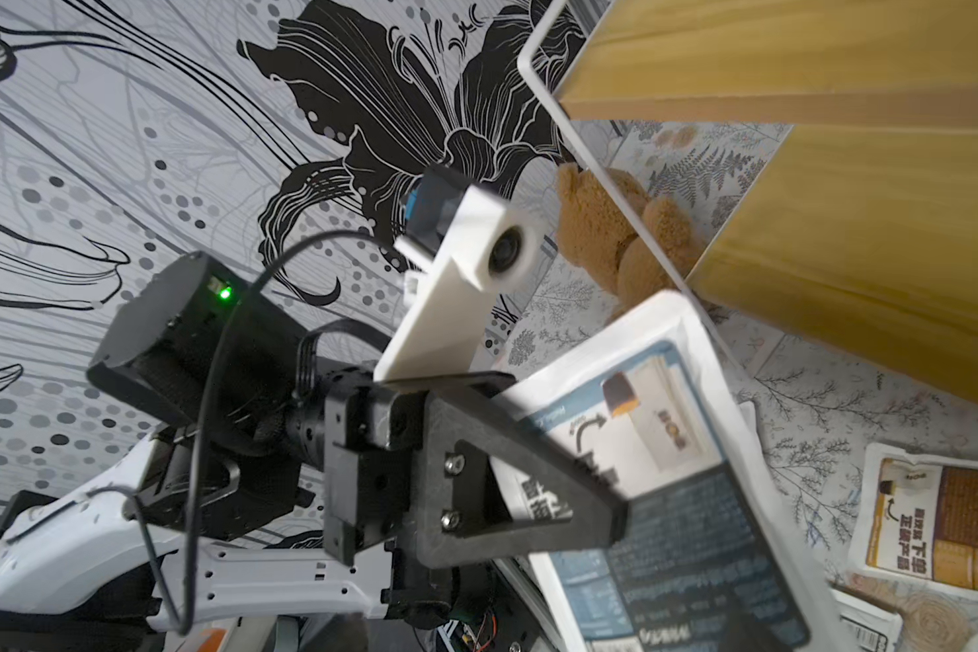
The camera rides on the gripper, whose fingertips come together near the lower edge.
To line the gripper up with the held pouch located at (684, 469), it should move 4.4 centimeters right and 0.3 centimeters up.
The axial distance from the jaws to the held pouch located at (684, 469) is 5.2 centimeters.
